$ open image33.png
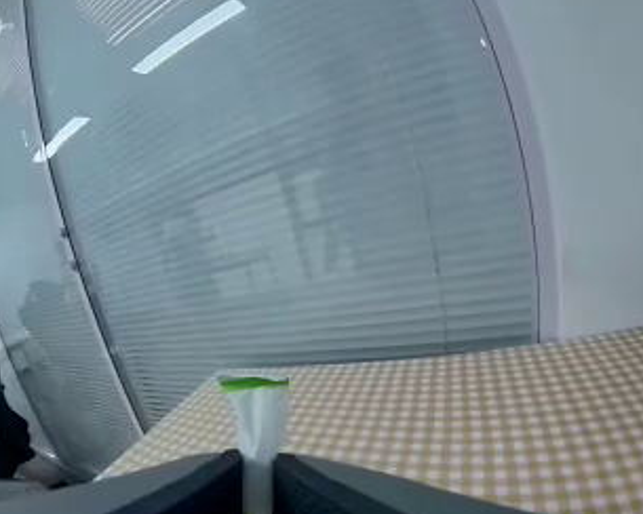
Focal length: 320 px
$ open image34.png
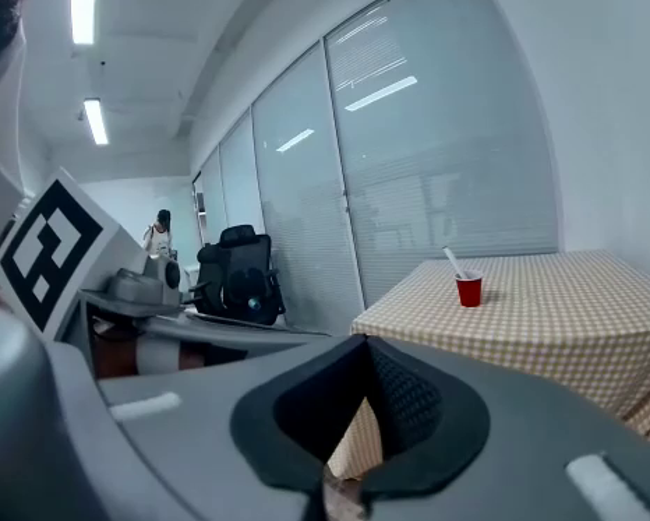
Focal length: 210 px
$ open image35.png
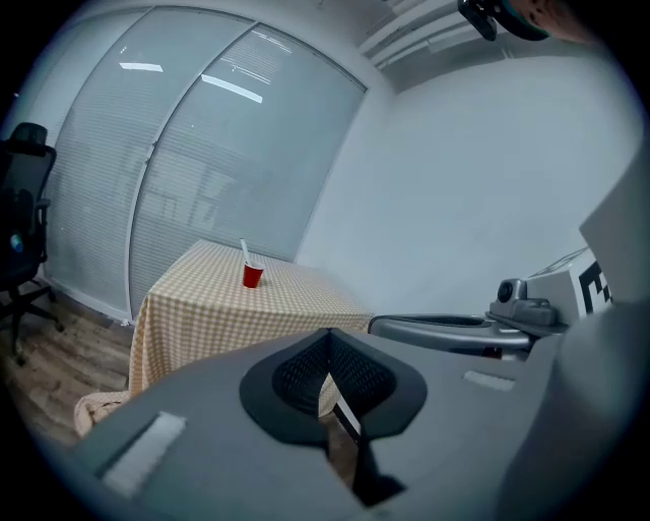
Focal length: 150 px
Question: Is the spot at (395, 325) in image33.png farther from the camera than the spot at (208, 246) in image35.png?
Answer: No.

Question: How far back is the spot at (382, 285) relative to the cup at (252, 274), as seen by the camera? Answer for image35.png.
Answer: Around 251 mm.

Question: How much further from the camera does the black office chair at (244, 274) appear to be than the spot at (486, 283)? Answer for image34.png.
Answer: Around 1308 mm.

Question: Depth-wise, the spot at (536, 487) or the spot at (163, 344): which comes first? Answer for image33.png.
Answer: The spot at (536, 487).

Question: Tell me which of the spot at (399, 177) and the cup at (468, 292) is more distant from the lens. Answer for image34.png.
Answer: The spot at (399, 177).

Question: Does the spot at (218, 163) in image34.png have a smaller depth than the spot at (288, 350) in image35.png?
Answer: No.

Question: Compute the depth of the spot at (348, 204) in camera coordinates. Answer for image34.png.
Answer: Around 1262 mm.

